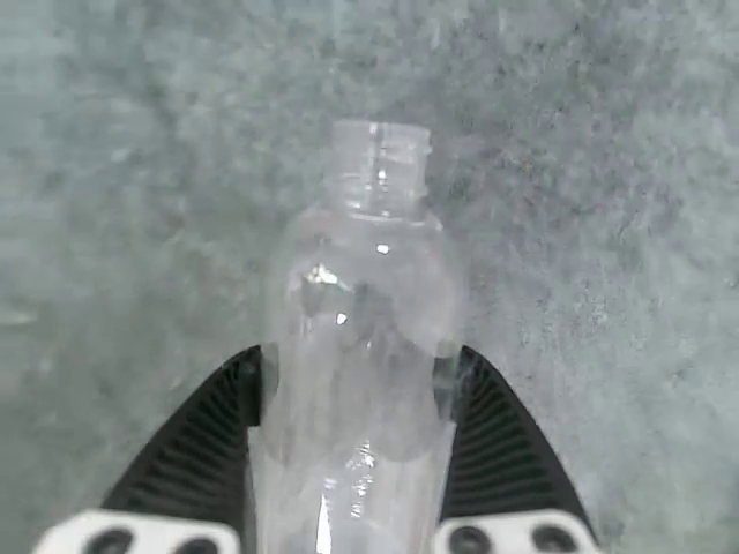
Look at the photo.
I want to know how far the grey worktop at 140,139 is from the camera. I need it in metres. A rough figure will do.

0.15 m

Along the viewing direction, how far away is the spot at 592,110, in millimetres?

176 mm

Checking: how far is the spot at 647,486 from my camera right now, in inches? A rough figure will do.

9 in

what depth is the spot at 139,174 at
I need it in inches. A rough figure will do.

6 in

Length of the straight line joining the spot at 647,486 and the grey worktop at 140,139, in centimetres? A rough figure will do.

24 cm

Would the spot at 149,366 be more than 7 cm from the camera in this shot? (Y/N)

Y

